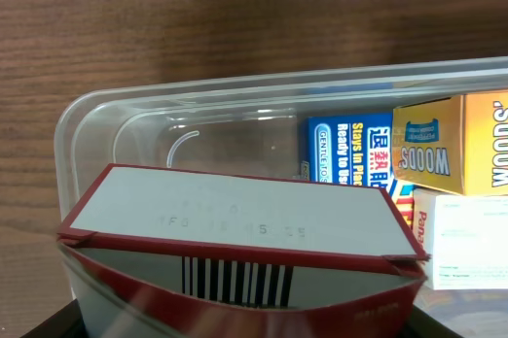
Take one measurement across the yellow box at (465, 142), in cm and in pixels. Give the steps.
Physical size ≈ 4.0 cm
Edge pixels: (465, 94), (465, 193)
Apparent size = 193 − 94 = 99 px
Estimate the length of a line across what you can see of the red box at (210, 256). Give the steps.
Physical size ≈ 6.8 cm
Edge pixels: (63, 256), (426, 258)
Apparent size = √((426 − 63)² + (258 − 256)²) = 363 px
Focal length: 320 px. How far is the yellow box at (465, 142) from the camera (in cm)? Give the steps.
Distance = focal length × physical size ÷ apparent size = 320 × 4.0 ÷ 99 = 12.9 cm
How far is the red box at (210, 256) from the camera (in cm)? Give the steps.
Distance = focal length × physical size ÷ apparent size = 320 × 6.8 ÷ 363 = 6.0 cm
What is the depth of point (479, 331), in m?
0.223
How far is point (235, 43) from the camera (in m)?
0.201
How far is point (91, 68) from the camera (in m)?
0.204
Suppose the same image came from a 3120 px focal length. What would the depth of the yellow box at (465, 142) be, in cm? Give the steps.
Distance = focal length × physical size ÷ apparent size = 3120 × 4.0 ÷ 99 = 126.1 cm
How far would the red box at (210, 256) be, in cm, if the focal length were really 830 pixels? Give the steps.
Distance = focal length × physical size ÷ apparent size = 830 × 6.8 ÷ 363 = 15.5 cm
